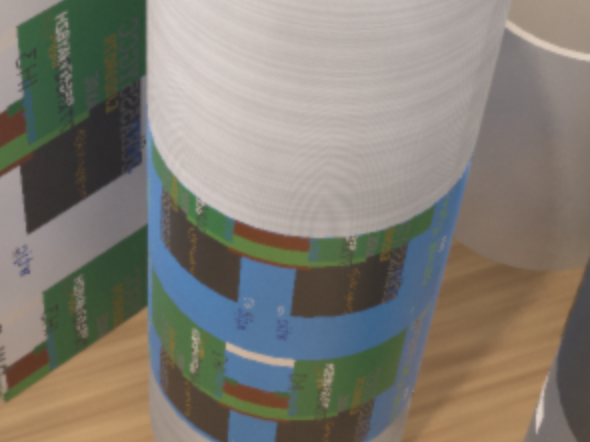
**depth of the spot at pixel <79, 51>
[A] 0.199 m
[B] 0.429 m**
[B] 0.429 m

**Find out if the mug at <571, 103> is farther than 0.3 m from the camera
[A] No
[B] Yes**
[B] Yes

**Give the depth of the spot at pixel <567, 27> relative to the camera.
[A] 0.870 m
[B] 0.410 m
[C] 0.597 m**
[C] 0.597 m

